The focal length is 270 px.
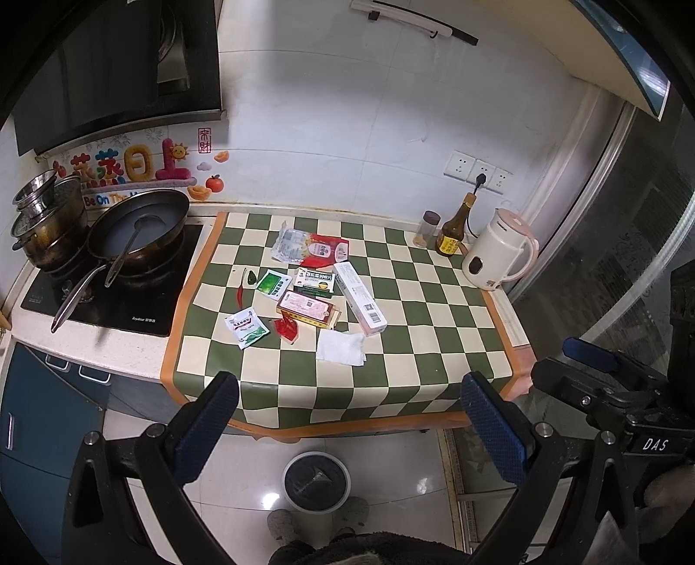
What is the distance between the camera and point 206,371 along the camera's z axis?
46.1cm

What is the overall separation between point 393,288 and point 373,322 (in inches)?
6.01

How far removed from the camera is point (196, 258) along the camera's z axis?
64.3 cm

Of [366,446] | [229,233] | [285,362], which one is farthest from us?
[366,446]

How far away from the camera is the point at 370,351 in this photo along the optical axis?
0.585 meters

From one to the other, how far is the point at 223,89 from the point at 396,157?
534 mm

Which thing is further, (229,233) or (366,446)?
(366,446)

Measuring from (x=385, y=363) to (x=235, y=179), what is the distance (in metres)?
0.683

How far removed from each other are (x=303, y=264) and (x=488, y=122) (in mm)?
698

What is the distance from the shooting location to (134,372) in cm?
41.3

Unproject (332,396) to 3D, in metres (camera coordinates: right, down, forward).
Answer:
(-0.041, 0.215, 0.518)

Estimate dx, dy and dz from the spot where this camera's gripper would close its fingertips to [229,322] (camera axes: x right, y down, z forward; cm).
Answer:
(-27.1, 3.3, 41.7)

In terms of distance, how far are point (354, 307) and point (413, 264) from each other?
0.286m

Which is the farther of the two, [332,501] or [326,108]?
[332,501]

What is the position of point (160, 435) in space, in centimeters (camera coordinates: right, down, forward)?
(-6.4, 4.8, 6.3)

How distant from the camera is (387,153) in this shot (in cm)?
70.5

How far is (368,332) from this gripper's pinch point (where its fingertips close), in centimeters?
49.0

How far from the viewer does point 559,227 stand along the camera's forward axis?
691 mm

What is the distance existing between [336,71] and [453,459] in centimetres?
166.9

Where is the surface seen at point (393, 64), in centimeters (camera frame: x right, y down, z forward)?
(10.3, -56.9, 48.6)

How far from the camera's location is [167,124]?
469 mm

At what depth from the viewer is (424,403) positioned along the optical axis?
61.2 cm

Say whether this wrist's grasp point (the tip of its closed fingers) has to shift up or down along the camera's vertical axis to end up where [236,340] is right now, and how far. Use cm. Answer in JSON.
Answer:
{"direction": "down", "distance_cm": 7.0}

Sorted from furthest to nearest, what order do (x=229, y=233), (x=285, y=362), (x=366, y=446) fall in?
(x=366, y=446)
(x=229, y=233)
(x=285, y=362)

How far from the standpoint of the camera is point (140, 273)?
506mm

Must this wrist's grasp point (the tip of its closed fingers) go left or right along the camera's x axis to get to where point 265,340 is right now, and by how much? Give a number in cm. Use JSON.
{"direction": "left", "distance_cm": 18.5}

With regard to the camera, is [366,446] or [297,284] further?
[366,446]
